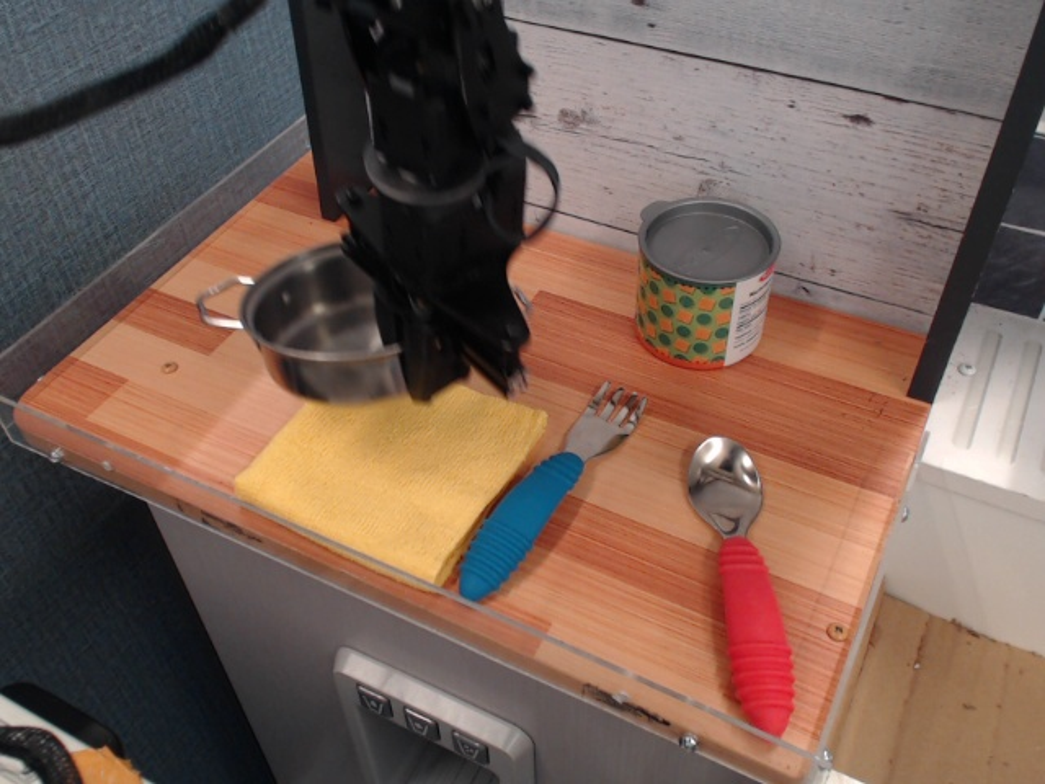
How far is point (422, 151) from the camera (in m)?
0.310
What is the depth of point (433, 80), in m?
0.296
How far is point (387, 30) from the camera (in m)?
0.310
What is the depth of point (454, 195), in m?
0.318
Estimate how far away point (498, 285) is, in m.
0.355
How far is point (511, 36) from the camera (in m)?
0.294
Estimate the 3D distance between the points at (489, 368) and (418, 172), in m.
0.077
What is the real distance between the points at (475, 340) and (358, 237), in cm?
7.0
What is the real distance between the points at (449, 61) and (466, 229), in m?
0.060
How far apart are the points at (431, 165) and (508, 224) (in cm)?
5.4
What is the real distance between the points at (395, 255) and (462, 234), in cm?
2.8
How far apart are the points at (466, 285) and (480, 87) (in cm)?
8.2
